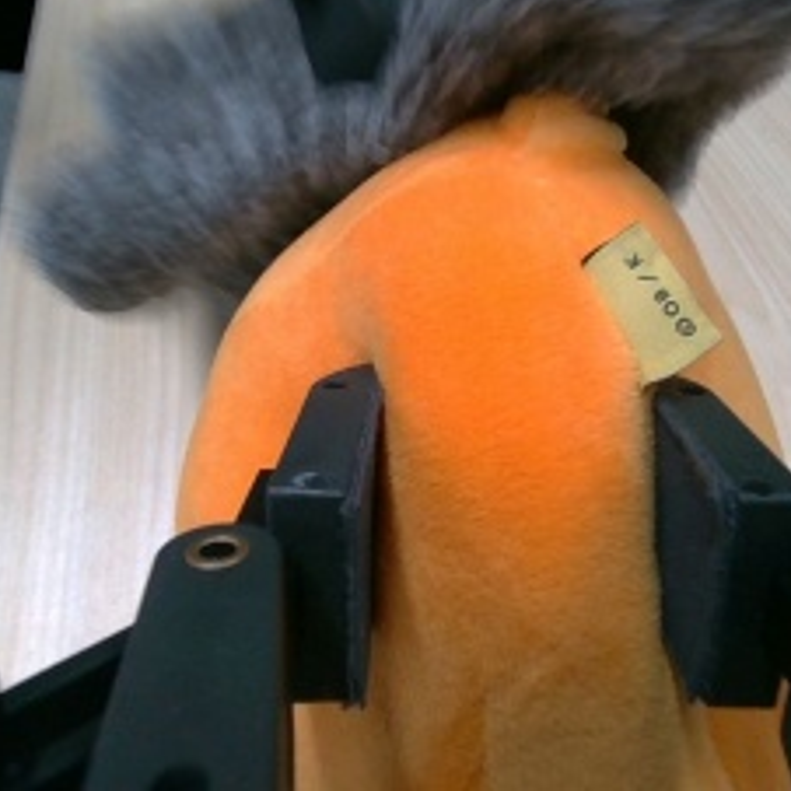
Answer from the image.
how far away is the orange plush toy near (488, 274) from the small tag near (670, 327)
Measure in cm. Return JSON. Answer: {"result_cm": 2.3}
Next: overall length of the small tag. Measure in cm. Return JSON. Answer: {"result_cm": 1.8}
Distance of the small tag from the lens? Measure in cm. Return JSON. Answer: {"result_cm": 9.3}
